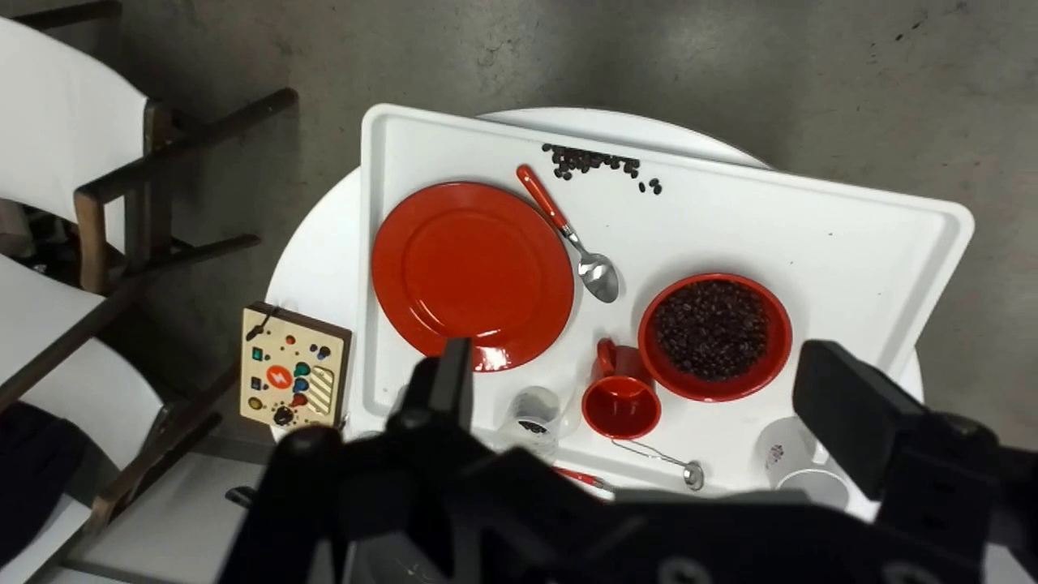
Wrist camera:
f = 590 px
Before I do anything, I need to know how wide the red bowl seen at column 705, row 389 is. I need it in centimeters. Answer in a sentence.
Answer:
Side to side, the width of the red bowl seen at column 705, row 389 is about 16.5 cm.
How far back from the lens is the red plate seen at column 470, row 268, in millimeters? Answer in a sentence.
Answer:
In camera coordinates, the red plate seen at column 470, row 268 has a depth of 733 mm.
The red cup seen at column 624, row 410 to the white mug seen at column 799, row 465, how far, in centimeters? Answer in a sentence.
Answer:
The red cup seen at column 624, row 410 and the white mug seen at column 799, row 465 sit about 20.2 cm from each other.
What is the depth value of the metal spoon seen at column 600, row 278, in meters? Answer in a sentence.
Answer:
The metal spoon seen at column 600, row 278 lies at roughly 0.706 m from the camera.
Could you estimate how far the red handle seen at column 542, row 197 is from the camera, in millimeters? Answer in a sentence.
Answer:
The z-distance from the camera to the red handle seen at column 542, row 197 is 679 mm.
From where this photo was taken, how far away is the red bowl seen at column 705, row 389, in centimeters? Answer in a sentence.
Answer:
Along the camera's viewing axis, the red bowl seen at column 705, row 389 is 70.0 cm out.
